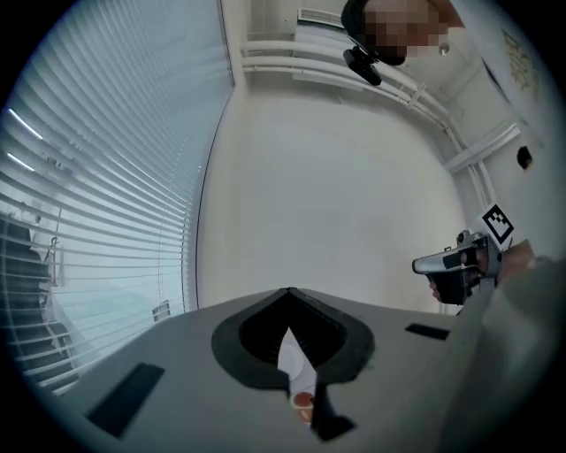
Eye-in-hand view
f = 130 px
Camera-to-surface at (280, 164) range in cm?
Answer: 86.4 cm
Kindly provide the distance between the surface at (378, 122) and the surface at (226, 177). Measure in cm.
Answer: 157.9 cm
How far do you reckon the surface at (280, 164) is from the surface at (194, 287) in cm?
Answer: 85.0 cm
Is the surface at (176, 126) more than 20 cm from where the picture was taken?
Answer: yes
Am I right that the surface at (194, 287) is closer to the camera than the surface at (223, 162), or not?
Answer: yes
I'm wondering how far the surface at (378, 188) is from the surface at (176, 126). Measure in cm.
Answer: 121.4 cm
Say the depth of the surface at (226, 177). Measure in cm.
Answer: 82.3 cm
Is the camera more than 70 cm away from the surface at (378, 122)?
Answer: yes
